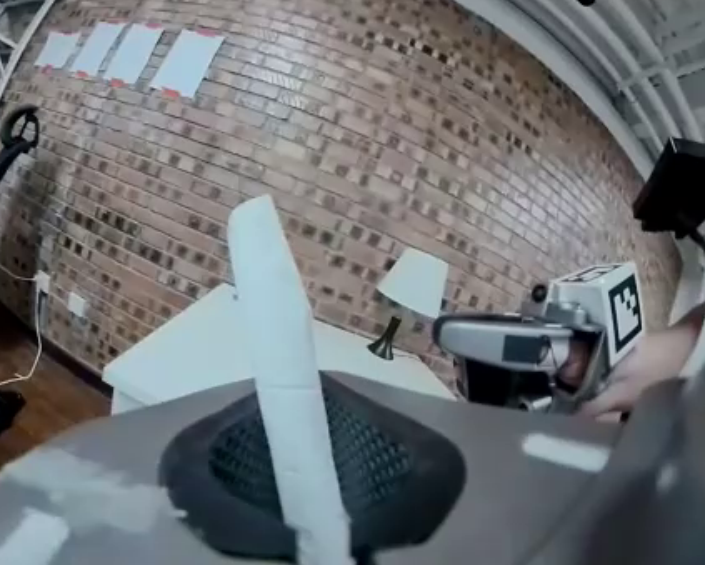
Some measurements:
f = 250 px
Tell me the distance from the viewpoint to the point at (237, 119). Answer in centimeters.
71.4 cm
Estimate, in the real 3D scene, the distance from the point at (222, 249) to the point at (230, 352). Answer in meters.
0.477 m
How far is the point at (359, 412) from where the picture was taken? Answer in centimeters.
9.7 cm
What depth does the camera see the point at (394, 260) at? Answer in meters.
0.936 m
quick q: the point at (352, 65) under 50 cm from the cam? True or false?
false
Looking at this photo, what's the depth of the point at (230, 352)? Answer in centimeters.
46.1 cm
